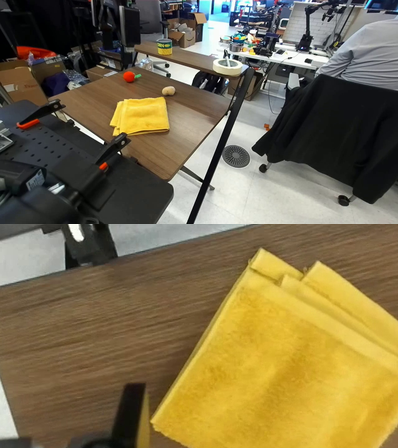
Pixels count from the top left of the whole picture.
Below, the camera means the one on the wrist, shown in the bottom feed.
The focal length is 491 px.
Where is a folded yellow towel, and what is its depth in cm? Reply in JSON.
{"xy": [287, 371], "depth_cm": 42.1}
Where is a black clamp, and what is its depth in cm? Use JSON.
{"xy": [76, 225], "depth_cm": 29.2}
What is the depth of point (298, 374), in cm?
42.2
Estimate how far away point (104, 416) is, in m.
0.427
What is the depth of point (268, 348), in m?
0.416
